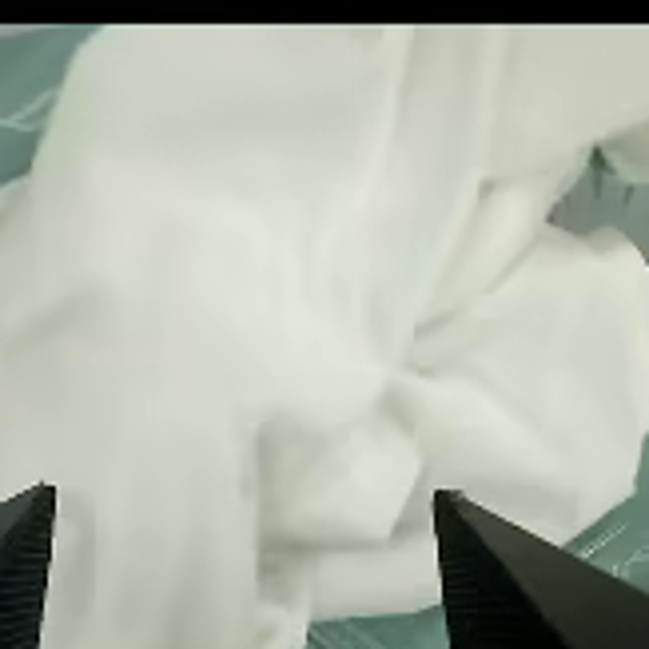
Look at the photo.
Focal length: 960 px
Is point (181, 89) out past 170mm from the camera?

yes

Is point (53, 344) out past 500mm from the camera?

no

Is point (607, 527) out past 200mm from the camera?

yes

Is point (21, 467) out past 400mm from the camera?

no

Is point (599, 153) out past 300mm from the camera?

yes

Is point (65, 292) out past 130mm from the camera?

yes

